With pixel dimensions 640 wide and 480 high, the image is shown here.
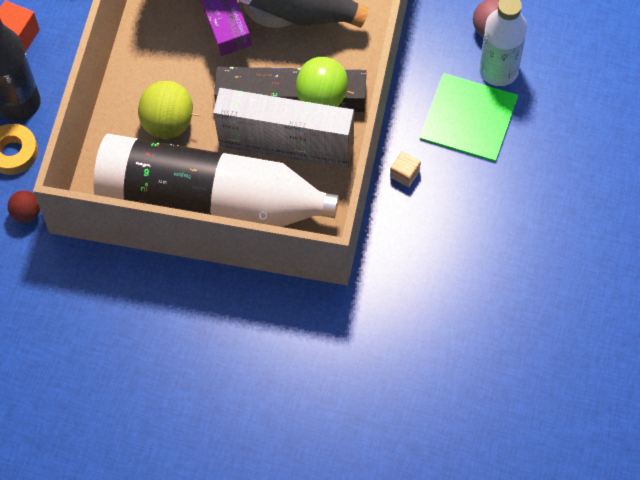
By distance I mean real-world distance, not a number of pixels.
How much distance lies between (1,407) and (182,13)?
0.618m

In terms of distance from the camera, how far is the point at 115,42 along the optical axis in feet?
7.035

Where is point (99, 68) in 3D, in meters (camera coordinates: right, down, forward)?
(-0.300, -0.234, 2.090)

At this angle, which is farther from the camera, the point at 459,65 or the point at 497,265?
the point at 459,65

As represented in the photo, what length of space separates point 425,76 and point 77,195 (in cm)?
52.2

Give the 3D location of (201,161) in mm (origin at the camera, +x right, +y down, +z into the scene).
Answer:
(-151, -100, 1961)

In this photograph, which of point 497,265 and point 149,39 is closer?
point 497,265

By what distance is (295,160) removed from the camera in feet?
6.754

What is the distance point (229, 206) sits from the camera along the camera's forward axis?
195.4cm

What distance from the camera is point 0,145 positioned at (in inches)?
81.33

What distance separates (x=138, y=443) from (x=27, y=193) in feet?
1.202

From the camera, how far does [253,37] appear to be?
214.5 centimetres

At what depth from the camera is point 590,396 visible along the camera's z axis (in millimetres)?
1911

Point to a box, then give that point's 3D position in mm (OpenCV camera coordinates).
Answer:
(284, 127), at (-46, -145, 1981)

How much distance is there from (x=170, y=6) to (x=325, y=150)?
0.340m

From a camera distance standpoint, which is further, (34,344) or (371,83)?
(371,83)

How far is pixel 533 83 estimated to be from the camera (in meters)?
2.109

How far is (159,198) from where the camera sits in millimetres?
1966
